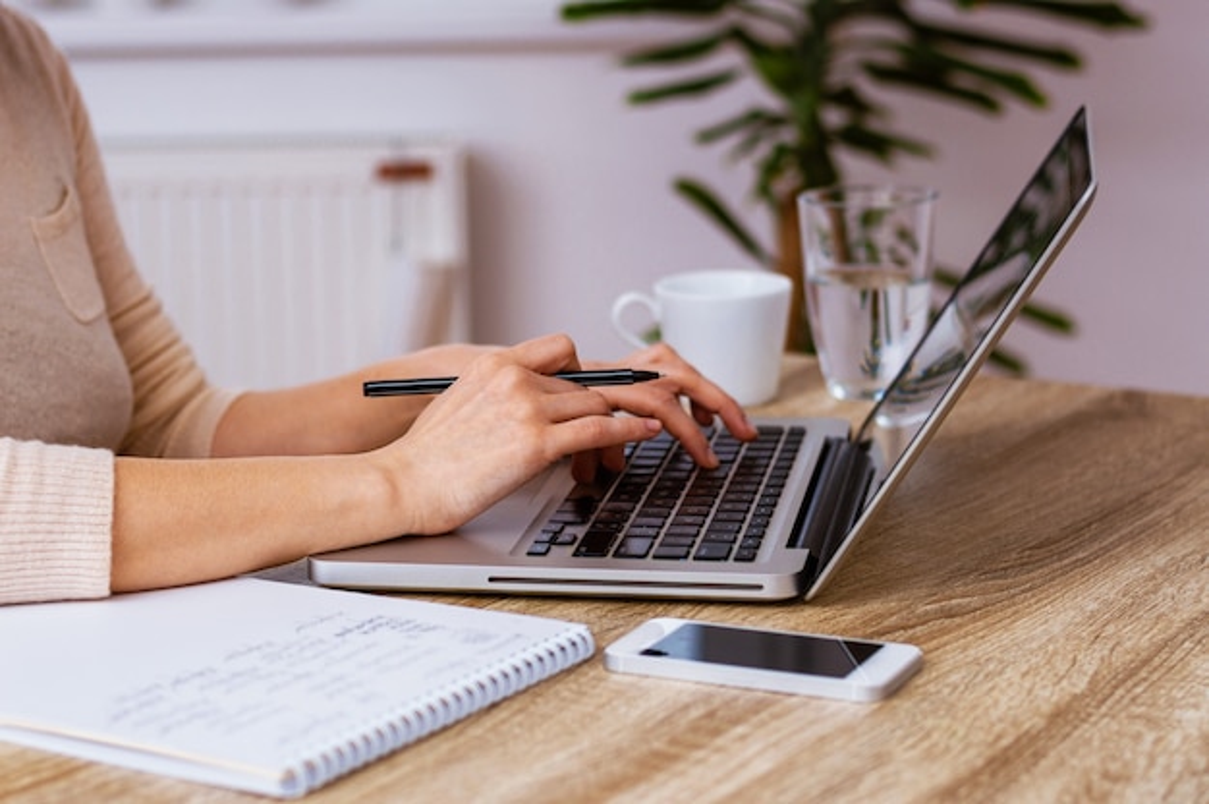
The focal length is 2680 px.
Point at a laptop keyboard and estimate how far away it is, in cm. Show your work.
Location: (678, 503)
Endpoints: (528, 549), (790, 468)
Span in pixels = √((790 − 528)² + (549 − 468)²) = 274 px
Real span ≈ 12.5 cm
Depth = focal length × real span ÷ span in pixels = 2680 × 12.5 ÷ 274 = 122.3 cm
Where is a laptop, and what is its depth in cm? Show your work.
Location: (761, 480)
Endpoints: (321, 584), (1092, 196)
Span in pixels = √((1092 − 321)² + (584 − 196)²) = 863 px
Real span ≈ 38.7 cm
Depth = focal length × real span ÷ span in pixels = 2680 × 38.7 ÷ 863 = 120.2 cm
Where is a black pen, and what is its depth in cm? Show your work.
Location: (447, 381)
Endpoints: (362, 389), (659, 373)
Span in pixels = √((659 − 362)² + (389 − 373)²) = 297 px
Real span ≈ 14.4 cm
Depth = focal length × real span ÷ span in pixels = 2680 × 14.4 ÷ 297 = 129.9 cm
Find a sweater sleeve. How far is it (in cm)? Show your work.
Location: (141, 317)
Endpoints: (53, 51), (188, 457)
Span in pixels = √((188 − 53)² + (457 − 51)²) = 428 px
Real span ≈ 24.3 cm
Depth = focal length × real span ÷ span in pixels = 2680 × 24.3 ÷ 428 = 152.2 cm
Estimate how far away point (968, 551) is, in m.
1.210
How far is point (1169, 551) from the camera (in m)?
1.209
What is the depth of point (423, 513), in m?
1.177
